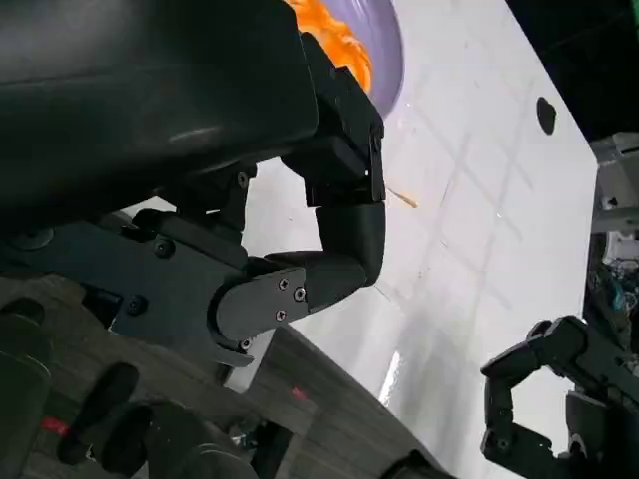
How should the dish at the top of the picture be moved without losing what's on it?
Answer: Grip it firmly by the rim and keep it level while lifting it slowly.
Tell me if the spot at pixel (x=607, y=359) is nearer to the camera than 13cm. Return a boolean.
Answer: False
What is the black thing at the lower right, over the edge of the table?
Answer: It looks like a robotic gripper with jointed black fingers.
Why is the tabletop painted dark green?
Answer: It isn't green; the tabletop is white.
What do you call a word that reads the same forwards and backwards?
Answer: A word that reads the same in both directions is called a palindrome.
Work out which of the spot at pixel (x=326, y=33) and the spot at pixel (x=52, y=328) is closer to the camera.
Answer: The spot at pixel (x=326, y=33)
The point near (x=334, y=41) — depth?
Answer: Approx. 27.7cm
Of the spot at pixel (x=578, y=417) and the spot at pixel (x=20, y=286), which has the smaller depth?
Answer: The spot at pixel (x=578, y=417)
